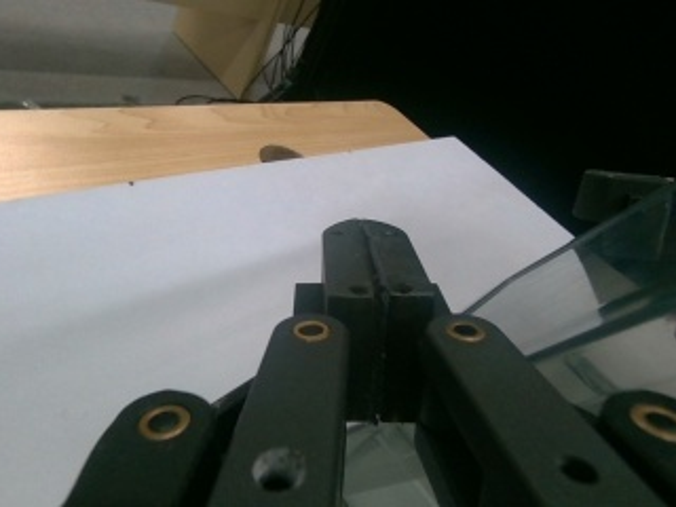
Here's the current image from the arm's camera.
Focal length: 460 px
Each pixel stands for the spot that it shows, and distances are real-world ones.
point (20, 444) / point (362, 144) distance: 15.3 inches
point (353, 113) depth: 20.2 inches
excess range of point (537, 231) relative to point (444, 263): 4.5 inches
